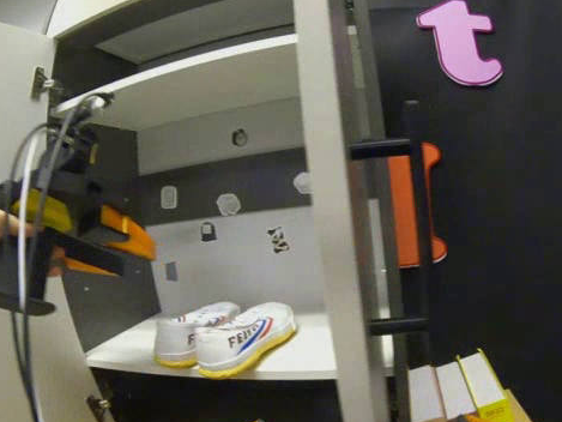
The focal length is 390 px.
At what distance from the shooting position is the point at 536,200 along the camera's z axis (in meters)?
0.67

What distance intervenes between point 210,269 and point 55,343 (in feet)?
1.21

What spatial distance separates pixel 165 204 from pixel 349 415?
2.336 ft

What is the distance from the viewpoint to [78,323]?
57.9 cm

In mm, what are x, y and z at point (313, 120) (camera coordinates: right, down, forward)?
(12, -42, 153)

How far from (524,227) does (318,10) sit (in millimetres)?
734

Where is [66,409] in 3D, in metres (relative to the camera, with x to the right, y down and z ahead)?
(-0.372, 0.341, 0.468)

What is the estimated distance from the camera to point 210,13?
2.035 ft

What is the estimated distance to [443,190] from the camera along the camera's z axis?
0.73 m

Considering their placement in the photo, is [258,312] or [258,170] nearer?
[258,312]

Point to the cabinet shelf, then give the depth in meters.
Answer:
(304, 359), 0.478 meters

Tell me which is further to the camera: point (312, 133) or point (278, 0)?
point (278, 0)

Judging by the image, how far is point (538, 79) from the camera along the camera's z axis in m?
0.66

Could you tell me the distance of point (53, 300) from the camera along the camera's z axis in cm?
52.3

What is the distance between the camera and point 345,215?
0.15 metres

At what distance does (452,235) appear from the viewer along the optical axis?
72.9 cm

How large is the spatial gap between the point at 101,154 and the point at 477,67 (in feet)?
2.67

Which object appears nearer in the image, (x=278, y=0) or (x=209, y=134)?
(x=278, y=0)
